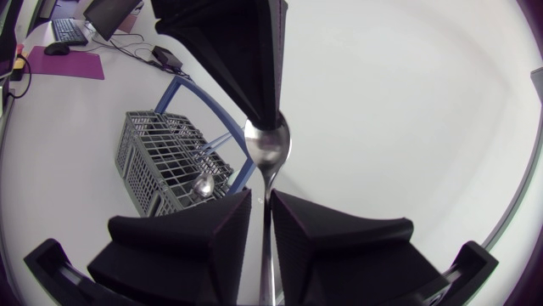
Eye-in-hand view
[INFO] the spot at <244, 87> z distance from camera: 0.10 m
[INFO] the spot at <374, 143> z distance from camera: 0.65 m
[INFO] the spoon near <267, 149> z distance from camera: 0.11 m
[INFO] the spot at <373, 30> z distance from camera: 0.61 m
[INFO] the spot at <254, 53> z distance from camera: 0.08 m
